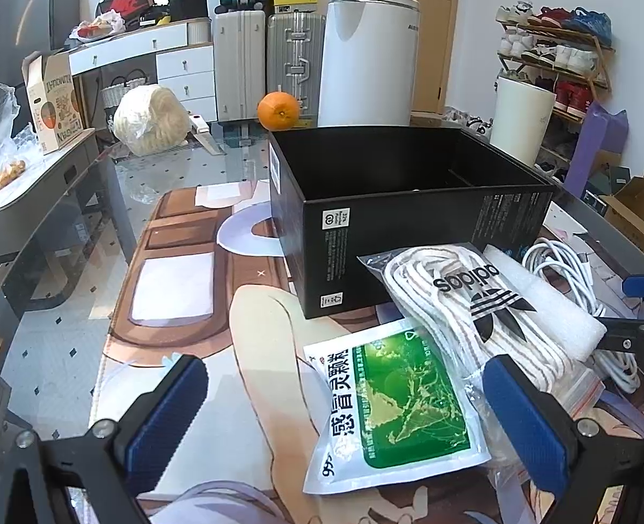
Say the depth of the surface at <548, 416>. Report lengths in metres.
about 0.063 metres
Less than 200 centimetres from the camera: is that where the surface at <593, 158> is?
yes
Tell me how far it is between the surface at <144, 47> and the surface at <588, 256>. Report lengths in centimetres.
about 208.5 centimetres
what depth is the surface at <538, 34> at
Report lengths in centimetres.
about 114.3 centimetres
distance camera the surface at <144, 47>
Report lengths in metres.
about 1.370 metres
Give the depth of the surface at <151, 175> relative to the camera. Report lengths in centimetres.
about 35.3 centimetres
